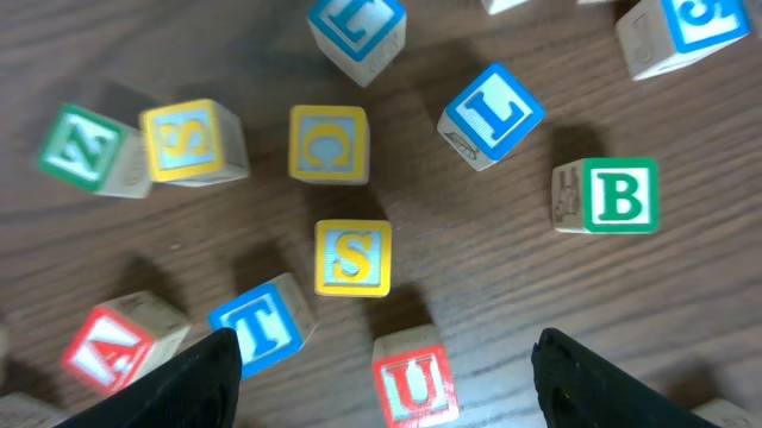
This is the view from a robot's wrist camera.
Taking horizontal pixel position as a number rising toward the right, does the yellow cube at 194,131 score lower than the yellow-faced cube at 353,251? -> yes
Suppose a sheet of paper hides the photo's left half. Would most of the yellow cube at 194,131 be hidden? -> yes
